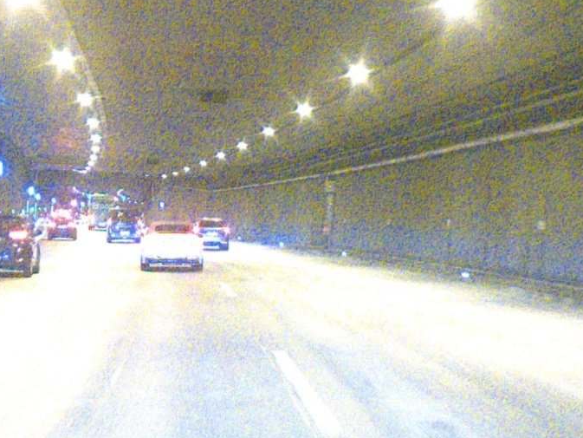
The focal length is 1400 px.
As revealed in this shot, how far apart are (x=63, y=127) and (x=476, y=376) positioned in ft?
166

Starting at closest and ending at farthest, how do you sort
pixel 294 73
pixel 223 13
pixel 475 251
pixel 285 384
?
pixel 285 384 → pixel 223 13 → pixel 294 73 → pixel 475 251

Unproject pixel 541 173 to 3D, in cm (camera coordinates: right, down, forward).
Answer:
(594, -102, 3321)

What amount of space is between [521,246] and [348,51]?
757 centimetres

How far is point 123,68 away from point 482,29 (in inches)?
512

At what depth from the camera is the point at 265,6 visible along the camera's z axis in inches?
961

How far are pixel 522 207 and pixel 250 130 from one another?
2462cm

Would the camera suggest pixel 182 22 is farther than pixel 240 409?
Yes

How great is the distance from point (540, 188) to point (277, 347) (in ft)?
58.2

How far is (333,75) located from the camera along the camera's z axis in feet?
115

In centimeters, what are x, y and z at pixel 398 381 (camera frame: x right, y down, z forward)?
(101, 145, 1319)

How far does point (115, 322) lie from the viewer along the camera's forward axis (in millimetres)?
19898

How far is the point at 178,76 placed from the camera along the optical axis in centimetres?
3759

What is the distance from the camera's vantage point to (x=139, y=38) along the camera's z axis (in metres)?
29.7

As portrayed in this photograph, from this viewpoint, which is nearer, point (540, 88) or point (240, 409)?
point (240, 409)

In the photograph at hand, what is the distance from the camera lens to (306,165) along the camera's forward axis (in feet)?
245

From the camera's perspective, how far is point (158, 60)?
3380 centimetres

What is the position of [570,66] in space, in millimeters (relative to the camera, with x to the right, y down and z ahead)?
(6080, -3168, 30519)

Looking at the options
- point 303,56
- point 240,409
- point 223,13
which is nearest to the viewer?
point 240,409

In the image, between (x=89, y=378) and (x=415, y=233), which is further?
(x=415, y=233)

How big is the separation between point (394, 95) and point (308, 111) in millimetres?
7964

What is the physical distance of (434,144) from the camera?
4583 cm

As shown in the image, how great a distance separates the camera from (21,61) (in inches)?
1398
